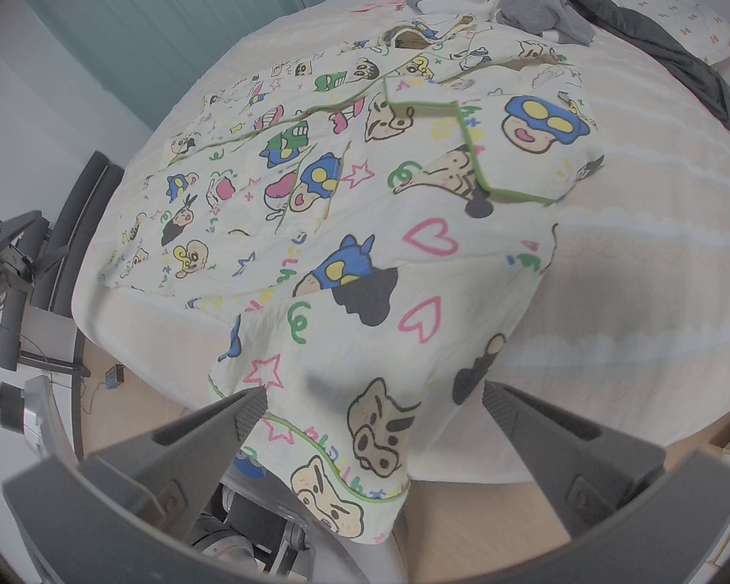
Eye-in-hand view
### What is the Euclidean distance between pixel (424,66) and pixel (503,83) in centimetres? Just the number.
7.9

### camera to pixel (291,441) distance pls
Report lengths in centimetres. Just the number.
11.1

### I'm trying to tell which is farther from the camera, pixel (503,83) or pixel (393,453).
pixel (503,83)

### How much farther from the viewer is pixel (424,66) than pixel (520,332) in centimetres? Just the number.
6.0

